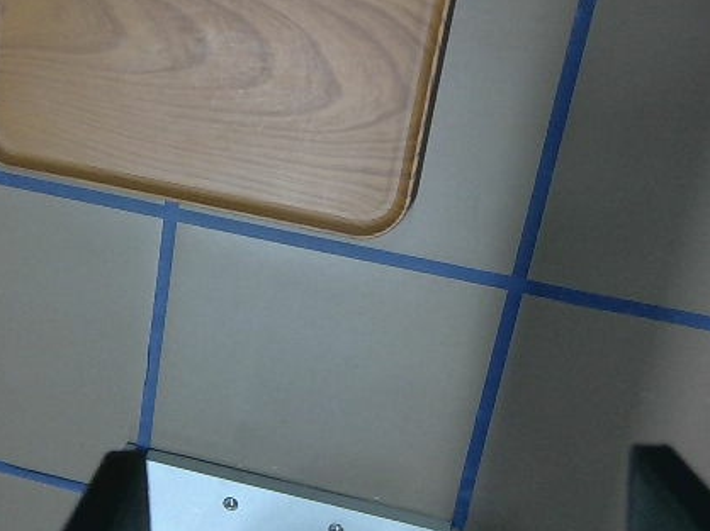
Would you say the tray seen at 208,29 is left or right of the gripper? Left, I think.
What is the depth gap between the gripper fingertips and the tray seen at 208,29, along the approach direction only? 0.362 meters or so.
